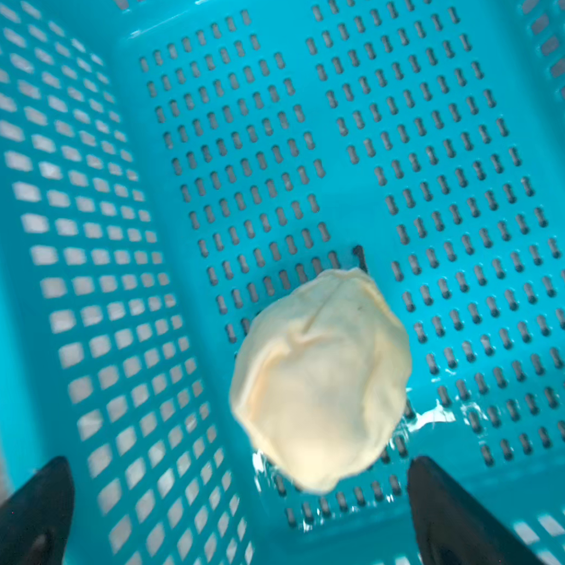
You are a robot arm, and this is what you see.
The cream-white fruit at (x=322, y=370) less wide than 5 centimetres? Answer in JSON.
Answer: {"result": false}
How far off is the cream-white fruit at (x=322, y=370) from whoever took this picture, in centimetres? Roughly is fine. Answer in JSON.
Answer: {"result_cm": 13}
